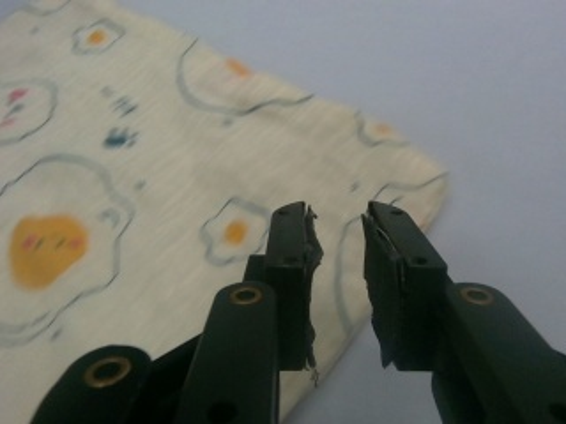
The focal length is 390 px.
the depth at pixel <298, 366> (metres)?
0.078 metres
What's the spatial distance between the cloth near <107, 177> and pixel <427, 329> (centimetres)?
15.6 centimetres
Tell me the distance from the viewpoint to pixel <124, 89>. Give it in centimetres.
21.0 centimetres
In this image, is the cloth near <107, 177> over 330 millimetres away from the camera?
nope
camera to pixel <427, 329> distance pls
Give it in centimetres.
7.4 centimetres
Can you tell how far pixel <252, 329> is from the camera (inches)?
2.5 inches
